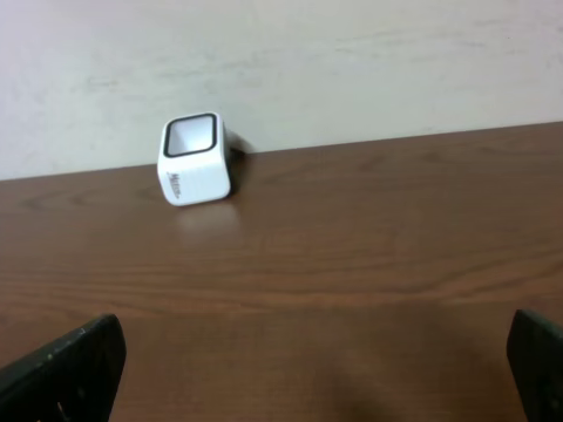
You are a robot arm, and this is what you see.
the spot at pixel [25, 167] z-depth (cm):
71.5
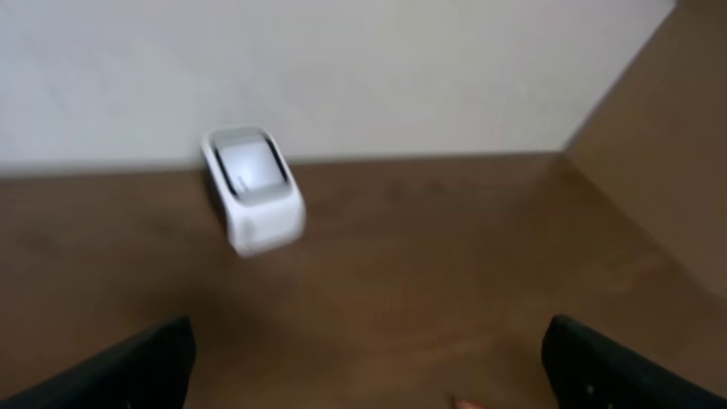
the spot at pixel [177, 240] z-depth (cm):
40.6
